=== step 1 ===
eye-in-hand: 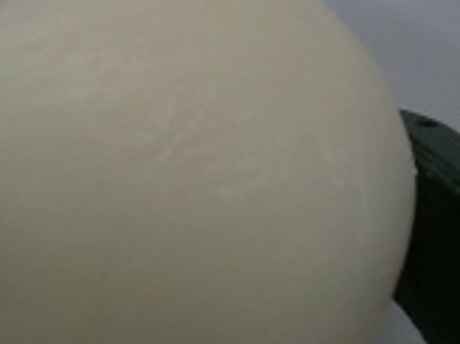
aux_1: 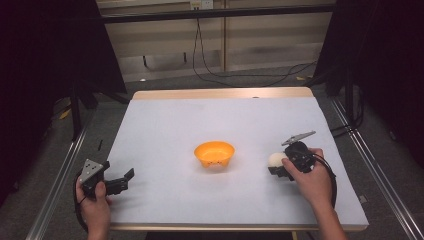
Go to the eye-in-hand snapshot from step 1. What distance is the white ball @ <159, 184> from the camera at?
About 6.9cm.

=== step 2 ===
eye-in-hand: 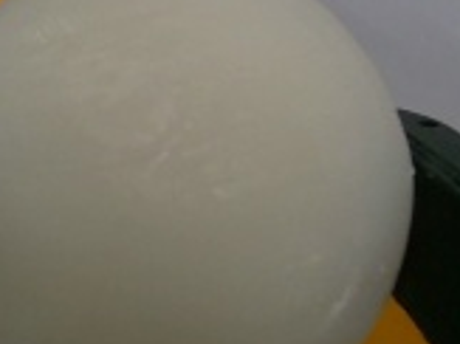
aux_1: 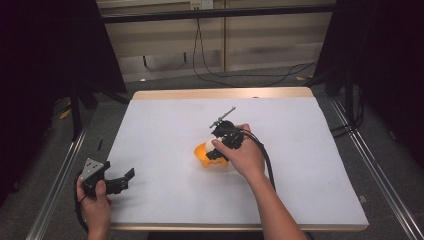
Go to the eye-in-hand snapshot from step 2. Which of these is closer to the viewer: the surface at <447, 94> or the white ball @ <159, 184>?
The white ball @ <159, 184> is closer.

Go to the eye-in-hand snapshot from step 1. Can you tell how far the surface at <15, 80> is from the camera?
Maybe 6.8cm.

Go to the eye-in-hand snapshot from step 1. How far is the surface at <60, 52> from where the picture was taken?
Estimated at 6.9cm.

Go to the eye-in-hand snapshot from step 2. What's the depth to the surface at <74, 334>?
That's 7.0cm.

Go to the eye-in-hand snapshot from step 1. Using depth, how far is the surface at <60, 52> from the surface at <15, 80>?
It comes to 0.6cm.

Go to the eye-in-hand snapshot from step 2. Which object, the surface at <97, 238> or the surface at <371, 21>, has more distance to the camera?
My answer is the surface at <371, 21>.

